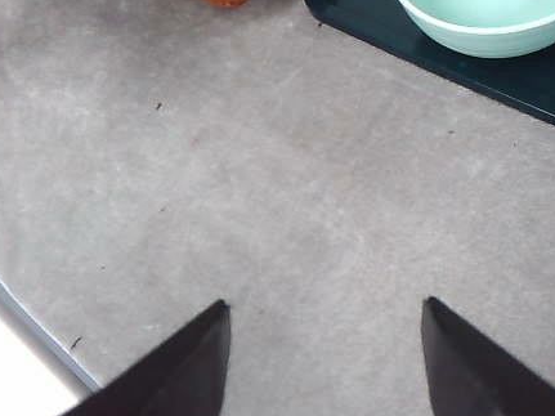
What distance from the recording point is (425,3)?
1.030ft

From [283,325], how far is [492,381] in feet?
0.756

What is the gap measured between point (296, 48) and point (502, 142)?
0.146 metres

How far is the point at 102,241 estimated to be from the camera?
37.5 cm

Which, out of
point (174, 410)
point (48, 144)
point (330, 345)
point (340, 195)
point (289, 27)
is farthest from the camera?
point (48, 144)

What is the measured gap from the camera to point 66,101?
0.432m

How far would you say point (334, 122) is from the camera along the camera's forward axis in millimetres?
342

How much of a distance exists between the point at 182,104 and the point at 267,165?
0.273 feet

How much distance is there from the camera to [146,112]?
0.399m

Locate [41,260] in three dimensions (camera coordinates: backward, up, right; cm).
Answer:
(-38.8, -3.3, -15.0)

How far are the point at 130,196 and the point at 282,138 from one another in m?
0.106

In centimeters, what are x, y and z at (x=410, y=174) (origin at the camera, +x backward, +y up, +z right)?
(-31.3, 1.8, 7.3)

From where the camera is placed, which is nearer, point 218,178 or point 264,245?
point 264,245

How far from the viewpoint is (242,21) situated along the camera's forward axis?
397 mm

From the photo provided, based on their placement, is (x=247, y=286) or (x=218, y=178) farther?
(x=218, y=178)

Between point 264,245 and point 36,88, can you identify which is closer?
point 264,245

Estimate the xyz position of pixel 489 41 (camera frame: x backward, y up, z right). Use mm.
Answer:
(-273, 81, 103)

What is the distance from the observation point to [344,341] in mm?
296

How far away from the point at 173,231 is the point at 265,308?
0.262ft

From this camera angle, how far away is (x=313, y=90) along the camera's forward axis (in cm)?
35.5

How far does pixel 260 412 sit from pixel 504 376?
0.232 meters

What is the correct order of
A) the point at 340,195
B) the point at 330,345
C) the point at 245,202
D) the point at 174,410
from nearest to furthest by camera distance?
the point at 174,410 < the point at 330,345 < the point at 340,195 < the point at 245,202

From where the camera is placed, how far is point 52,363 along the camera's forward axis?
357 millimetres
